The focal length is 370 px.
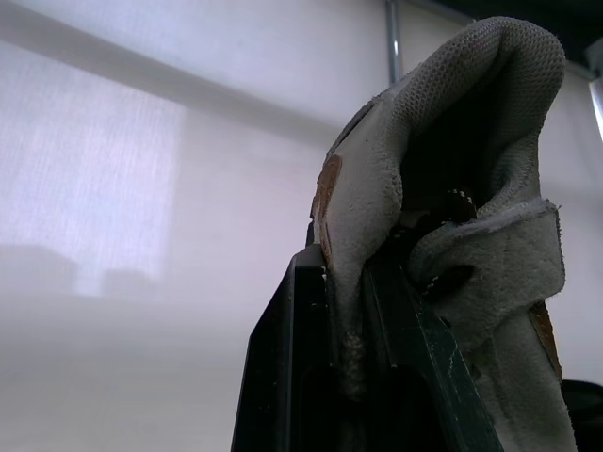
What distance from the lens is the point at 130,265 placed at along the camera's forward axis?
53.9 cm

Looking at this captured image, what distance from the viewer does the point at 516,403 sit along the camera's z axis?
0.081 m

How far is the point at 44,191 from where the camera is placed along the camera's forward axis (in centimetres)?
51.8

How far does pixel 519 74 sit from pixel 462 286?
0.159 feet

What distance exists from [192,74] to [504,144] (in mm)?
684

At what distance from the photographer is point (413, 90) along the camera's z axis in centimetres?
7.9

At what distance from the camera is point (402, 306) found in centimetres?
6.8

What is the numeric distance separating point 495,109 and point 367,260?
0.049m

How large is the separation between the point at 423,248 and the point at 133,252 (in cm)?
54.3

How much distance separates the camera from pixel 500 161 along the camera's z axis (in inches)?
3.51

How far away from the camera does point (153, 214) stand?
1.867 feet

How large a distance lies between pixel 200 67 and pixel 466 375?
733 millimetres

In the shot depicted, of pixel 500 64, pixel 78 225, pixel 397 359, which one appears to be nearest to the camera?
pixel 397 359

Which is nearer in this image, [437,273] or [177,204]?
[437,273]

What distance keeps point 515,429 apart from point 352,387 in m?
0.044

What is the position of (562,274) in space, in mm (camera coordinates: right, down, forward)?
(54, 10, 77)

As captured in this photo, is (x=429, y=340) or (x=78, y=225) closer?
(x=429, y=340)

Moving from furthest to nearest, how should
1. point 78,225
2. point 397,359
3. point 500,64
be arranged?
point 78,225 > point 500,64 > point 397,359

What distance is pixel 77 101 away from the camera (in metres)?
0.570

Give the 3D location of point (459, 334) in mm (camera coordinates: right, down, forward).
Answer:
(33, 23, 78)

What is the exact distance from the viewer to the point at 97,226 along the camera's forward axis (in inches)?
20.88

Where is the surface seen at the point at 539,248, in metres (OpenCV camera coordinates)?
(0.050, 0.005, 0.078)

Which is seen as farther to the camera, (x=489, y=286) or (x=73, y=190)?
(x=73, y=190)
